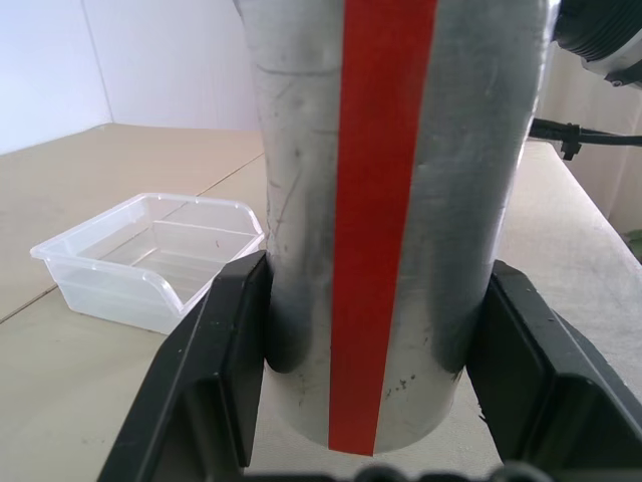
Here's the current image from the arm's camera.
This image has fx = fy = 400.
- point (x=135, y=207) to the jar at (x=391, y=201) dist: 11.3 inches
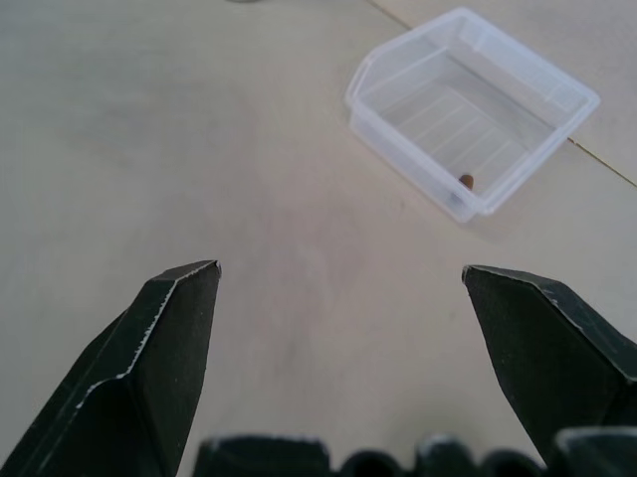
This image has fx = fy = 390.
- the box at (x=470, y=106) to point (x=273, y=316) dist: 8.3 inches
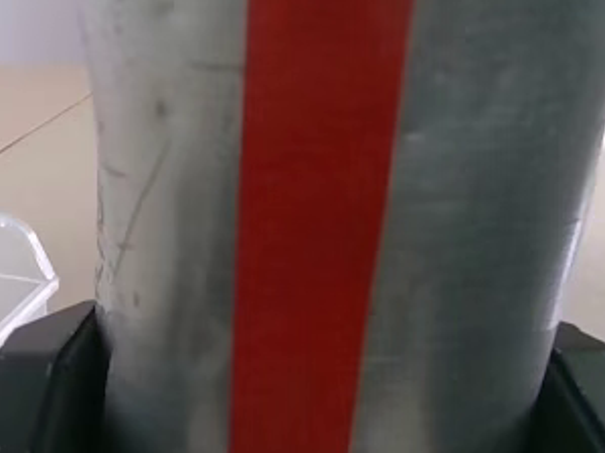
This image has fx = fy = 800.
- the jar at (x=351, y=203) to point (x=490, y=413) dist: 1.0 inches
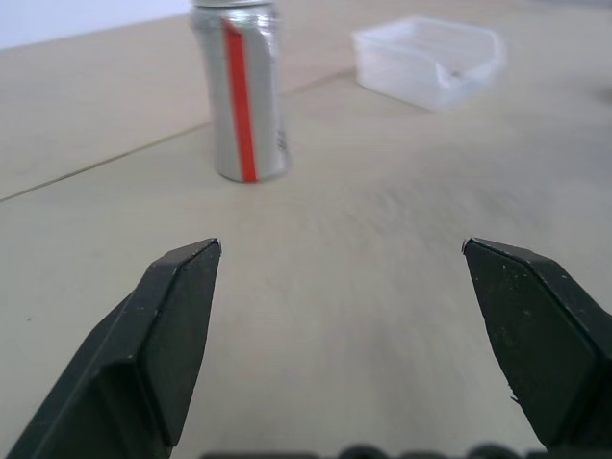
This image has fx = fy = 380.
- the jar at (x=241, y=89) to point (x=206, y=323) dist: 6.4 inches
